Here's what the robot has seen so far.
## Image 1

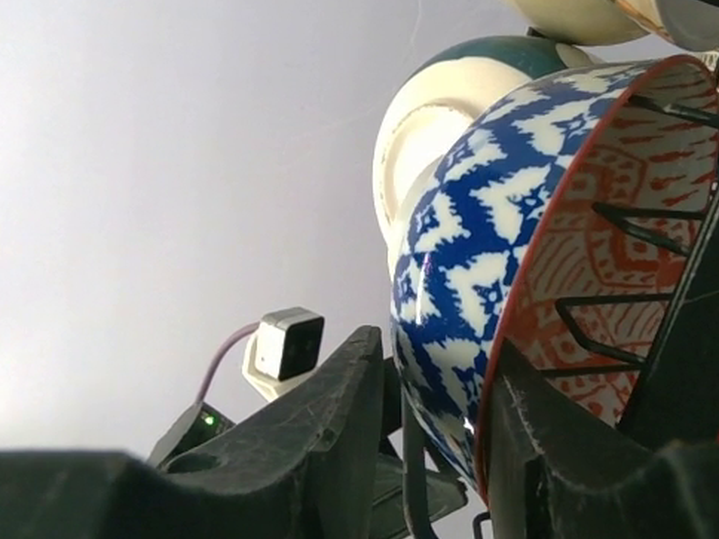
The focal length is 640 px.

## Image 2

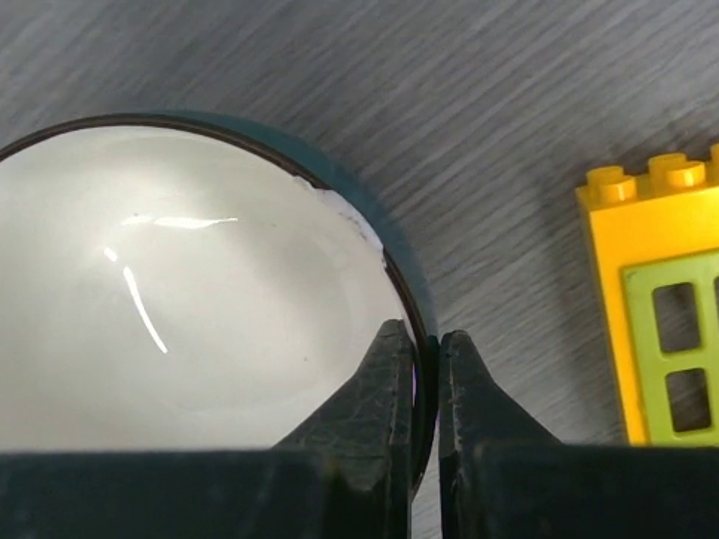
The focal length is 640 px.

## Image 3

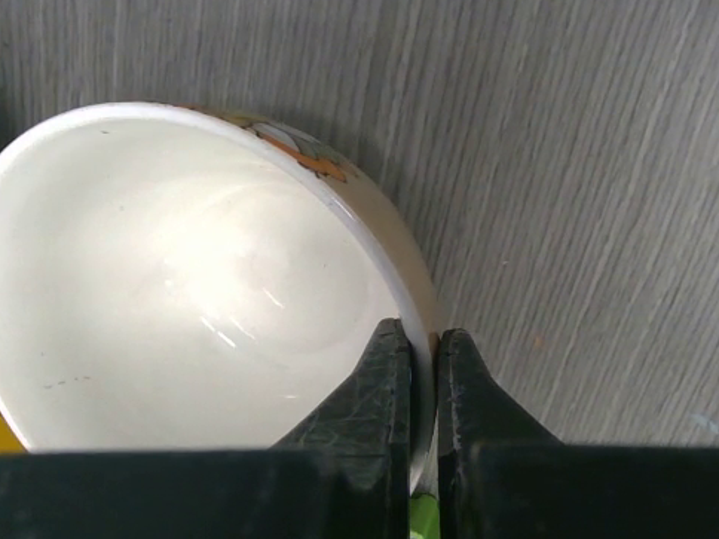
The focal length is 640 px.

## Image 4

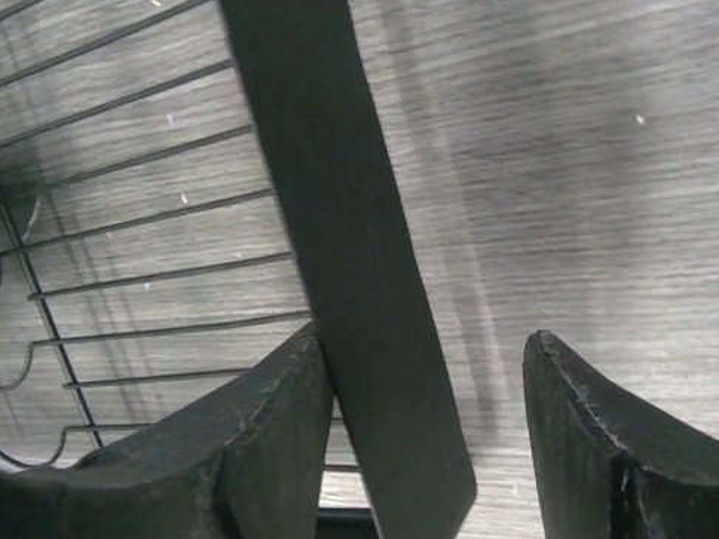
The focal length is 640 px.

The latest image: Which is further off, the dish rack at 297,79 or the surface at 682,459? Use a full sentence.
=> Between the dish rack at 297,79 and the surface at 682,459, the greater distance from the camera belongs to the dish rack at 297,79.
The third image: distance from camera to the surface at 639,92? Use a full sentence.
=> Measured from the camera, the surface at 639,92 is 0.154 m away.
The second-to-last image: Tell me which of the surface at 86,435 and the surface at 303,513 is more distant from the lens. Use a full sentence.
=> When the surface at 86,435 and the surface at 303,513 are compared by camera distance, the farther is the surface at 86,435.
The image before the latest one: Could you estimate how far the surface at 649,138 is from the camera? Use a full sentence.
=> Relative to the camera, the surface at 649,138 sits at a depth of 0.156 m.
